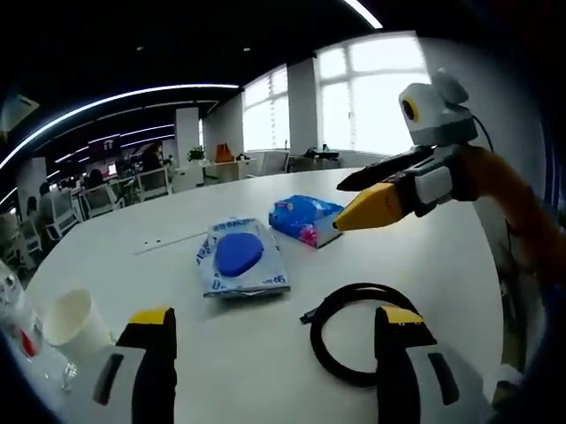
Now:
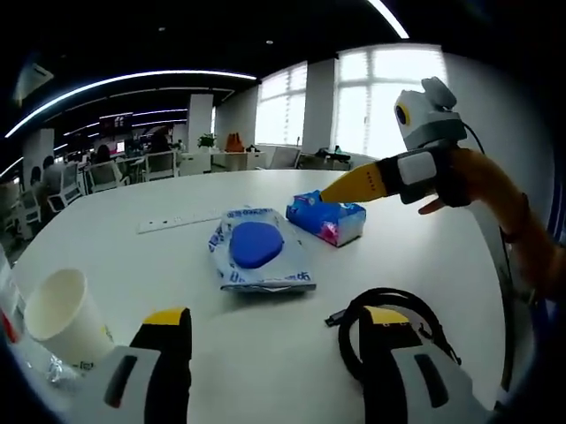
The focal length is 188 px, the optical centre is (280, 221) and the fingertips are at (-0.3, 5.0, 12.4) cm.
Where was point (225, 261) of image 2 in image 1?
[210, 272]
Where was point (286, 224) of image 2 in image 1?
[266, 232]
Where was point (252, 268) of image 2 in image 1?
[235, 276]
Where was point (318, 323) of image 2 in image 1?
[294, 321]
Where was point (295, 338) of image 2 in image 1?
[272, 336]
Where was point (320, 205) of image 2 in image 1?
[298, 209]
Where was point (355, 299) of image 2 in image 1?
[328, 296]
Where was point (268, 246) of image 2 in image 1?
[249, 254]
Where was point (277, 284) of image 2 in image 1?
[253, 288]
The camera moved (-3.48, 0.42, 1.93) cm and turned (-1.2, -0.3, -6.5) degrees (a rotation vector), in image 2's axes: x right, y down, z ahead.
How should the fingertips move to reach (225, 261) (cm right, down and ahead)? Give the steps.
In image 1: (210, 272)
Lens distortion: too large to triangulate
Depth by eye ≈ 23.3 cm
Right of the camera ≈ -7.2 cm
Down from the camera ≈ 5.3 cm
From the fingertips = (right, down, depth) - fingertips = (-7.2, 5.3, 23.3) - (-0.3, 5.0, 12.4) = (-6.9, 0.3, 10.9) cm
Between the fingers? no
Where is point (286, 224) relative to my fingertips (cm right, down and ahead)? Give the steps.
In image 1: (266, 232)
Lens distortion: small
With the camera's turn undone = (266, 232) rotated by (1.2, 0.3, 6.5) degrees = (266, 226)
Parallax in x = 266 - 286 = -20 px
Pixels from centre = 266 - 280 = -14 px
Depth = (focal length · move right - pixels from centre · move ahead) / parallax = (188 · (-3.48) - (-14) · 1.93) / (-20) = (-654.24 - (-27.02)) / (-20) = -627.22 / (-20) = 31.4 cm
Right of the camera = (x - centre x) · depth / focal length = (286 - 280) · 31.4 / 188 = 1.0 cm
Down from the camera = (y - centre y) · depth / focal length = (224 - 221) · 31.4 / 188 = 0.5 cm
From the fingertips = (right, down, depth) - fingertips = (1.0, 0.5, 31.4) - (-0.3, 5.0, 12.4) = (1.3, -4.5, 19.0) cm
Between the fingers? no
